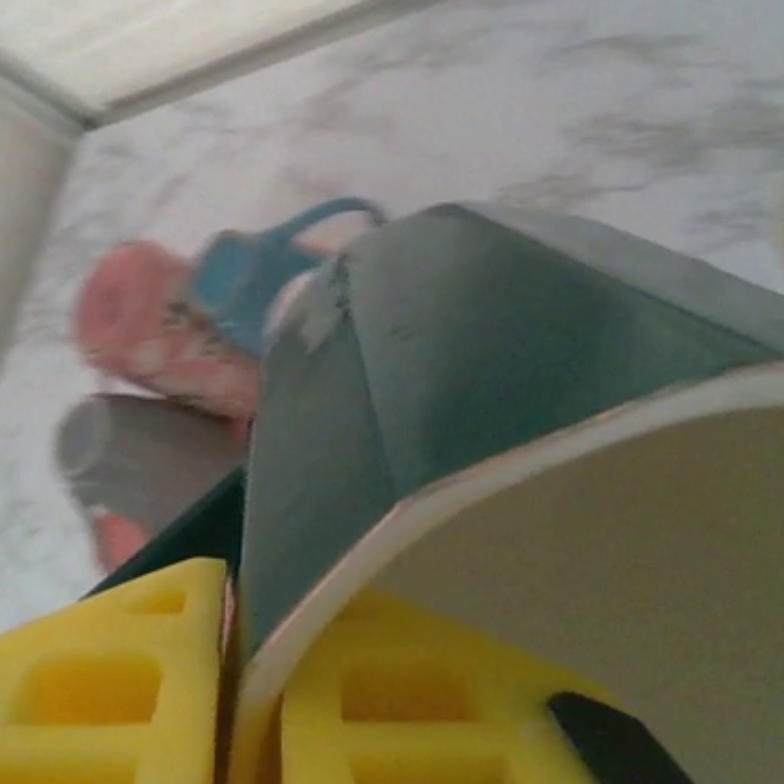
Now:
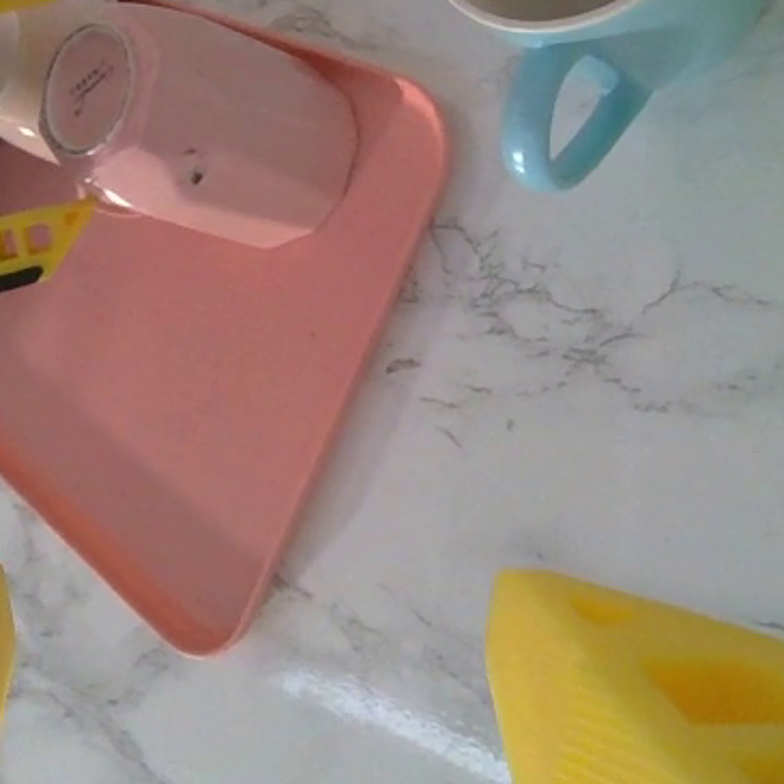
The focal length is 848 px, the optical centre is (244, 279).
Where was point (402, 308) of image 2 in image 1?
hidden
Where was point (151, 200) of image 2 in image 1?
hidden
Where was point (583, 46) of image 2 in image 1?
out of view
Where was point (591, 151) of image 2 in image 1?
out of view
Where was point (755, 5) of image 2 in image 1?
out of view
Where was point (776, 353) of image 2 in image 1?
out of view
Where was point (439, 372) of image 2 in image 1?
hidden
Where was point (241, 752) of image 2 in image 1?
out of view
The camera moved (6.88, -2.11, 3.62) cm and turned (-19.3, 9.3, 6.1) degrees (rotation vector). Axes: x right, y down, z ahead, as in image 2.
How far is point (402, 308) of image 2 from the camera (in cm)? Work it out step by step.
Same point in image 1: hidden, so can't triangulate
Estimated depth ≈ 33.9 cm
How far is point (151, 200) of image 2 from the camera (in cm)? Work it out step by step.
Same point in image 1: hidden, so can't triangulate
Estimated depth ≈ 30.6 cm
